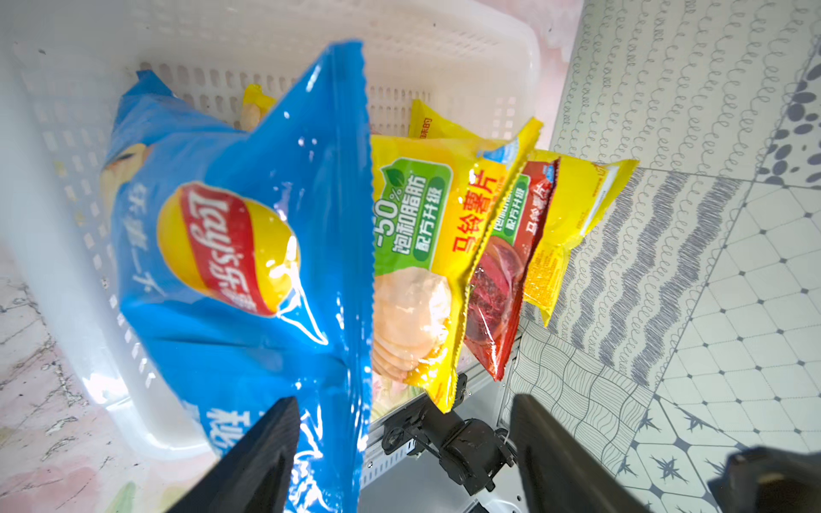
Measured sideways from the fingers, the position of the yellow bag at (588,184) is 6 in to the right.
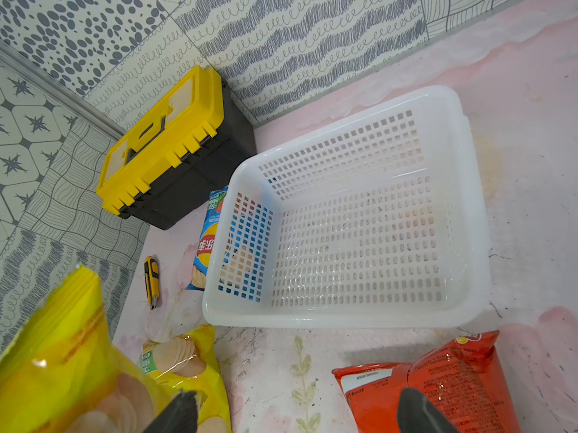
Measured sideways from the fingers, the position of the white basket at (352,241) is 3 in to the right.
